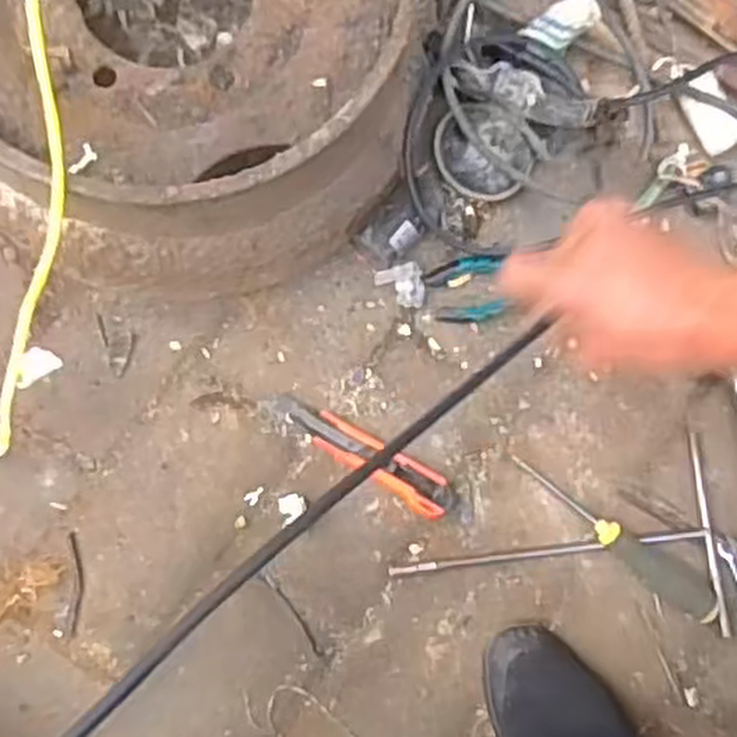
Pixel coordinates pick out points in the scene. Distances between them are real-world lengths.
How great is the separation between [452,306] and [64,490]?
1.214ft

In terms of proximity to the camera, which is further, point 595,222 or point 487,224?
point 487,224

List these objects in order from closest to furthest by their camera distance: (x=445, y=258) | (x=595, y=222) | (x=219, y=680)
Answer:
(x=595, y=222) → (x=219, y=680) → (x=445, y=258)

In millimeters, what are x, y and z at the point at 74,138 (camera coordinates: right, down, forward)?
(-219, -169, 695)

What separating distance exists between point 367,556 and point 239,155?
1.118 ft

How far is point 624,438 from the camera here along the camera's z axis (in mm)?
795

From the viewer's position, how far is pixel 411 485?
2.490ft

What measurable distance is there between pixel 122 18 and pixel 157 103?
175mm

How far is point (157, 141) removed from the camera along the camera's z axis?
27.61 inches

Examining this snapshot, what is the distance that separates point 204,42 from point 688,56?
437 millimetres

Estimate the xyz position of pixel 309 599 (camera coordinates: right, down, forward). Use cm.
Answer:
(-5.0, 19.8, 75.7)

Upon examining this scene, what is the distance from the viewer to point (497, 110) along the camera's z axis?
0.788 meters

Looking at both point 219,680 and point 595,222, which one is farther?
point 219,680

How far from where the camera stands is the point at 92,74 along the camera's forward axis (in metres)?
0.718

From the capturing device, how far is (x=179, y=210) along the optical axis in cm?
67.5

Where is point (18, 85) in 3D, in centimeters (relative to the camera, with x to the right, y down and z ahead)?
(-25.9, -20.7, 69.3)

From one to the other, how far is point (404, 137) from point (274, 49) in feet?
0.401

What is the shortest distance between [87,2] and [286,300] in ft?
1.049

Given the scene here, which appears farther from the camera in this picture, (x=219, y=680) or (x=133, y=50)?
(x=133, y=50)

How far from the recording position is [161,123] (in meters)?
0.708

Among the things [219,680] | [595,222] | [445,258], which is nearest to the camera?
[595,222]

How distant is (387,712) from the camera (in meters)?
0.741

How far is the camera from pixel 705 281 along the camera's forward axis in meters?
0.475
